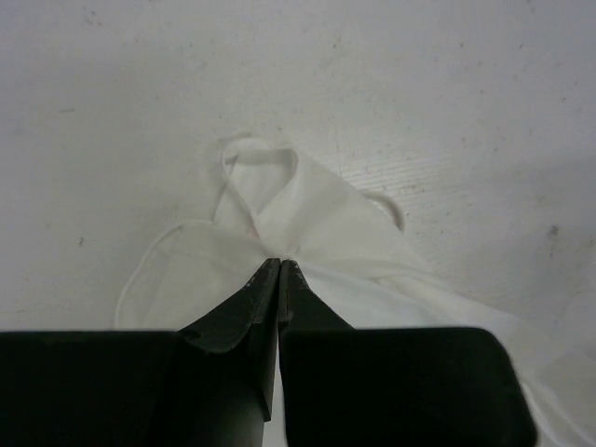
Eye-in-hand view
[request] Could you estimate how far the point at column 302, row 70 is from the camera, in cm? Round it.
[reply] 26 cm or so.
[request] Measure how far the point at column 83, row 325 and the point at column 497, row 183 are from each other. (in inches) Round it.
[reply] They're about 12 in apart.
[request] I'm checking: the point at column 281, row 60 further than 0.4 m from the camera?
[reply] No
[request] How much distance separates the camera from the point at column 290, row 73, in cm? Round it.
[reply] 26 cm from the camera.
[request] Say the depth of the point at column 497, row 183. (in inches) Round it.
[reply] Maybe 11 in.
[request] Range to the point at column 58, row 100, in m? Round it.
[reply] Roughly 0.24 m.
